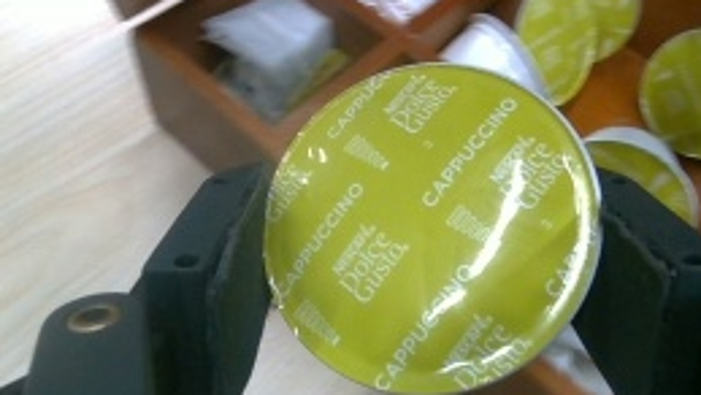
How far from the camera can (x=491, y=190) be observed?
0.273 ft

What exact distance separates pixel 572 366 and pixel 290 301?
11.0cm

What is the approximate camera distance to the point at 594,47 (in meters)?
0.250

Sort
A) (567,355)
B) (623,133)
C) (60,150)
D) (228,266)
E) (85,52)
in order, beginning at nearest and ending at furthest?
1. (228,266)
2. (567,355)
3. (623,133)
4. (60,150)
5. (85,52)

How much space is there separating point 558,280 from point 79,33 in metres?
0.244

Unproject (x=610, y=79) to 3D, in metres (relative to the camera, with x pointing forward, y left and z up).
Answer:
(0.272, -0.122, 0.055)

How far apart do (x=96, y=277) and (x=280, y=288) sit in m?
0.143

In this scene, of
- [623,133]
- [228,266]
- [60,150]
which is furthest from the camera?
[60,150]

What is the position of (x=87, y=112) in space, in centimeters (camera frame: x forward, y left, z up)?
(23.7, 10.6, 3.5)

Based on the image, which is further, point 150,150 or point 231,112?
point 150,150

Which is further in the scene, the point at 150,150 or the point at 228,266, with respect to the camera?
the point at 150,150

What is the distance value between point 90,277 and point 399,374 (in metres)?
0.158

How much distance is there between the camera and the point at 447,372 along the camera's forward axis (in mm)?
81

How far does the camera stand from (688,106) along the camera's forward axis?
0.241 m

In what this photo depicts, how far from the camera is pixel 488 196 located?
0.272ft

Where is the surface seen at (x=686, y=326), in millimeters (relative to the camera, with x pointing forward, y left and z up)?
(64, -37, -14)

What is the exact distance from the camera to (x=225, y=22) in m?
0.204

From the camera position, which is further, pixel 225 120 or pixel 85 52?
pixel 85 52

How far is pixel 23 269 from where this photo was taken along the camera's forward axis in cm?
20.5

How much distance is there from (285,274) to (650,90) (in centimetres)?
22.2

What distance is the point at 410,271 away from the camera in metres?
0.083

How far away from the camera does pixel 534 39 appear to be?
0.222 meters
